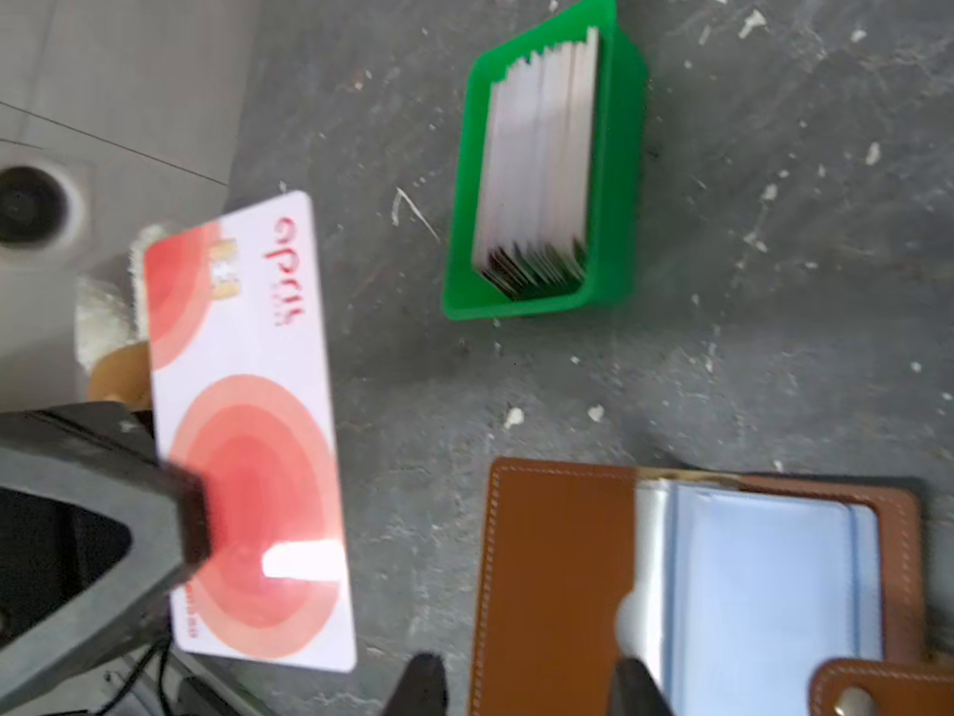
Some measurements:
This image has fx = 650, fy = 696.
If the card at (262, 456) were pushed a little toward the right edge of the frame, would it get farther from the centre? no
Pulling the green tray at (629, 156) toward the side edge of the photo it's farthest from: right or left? left
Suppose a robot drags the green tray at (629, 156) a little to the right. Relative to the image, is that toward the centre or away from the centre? away from the centre
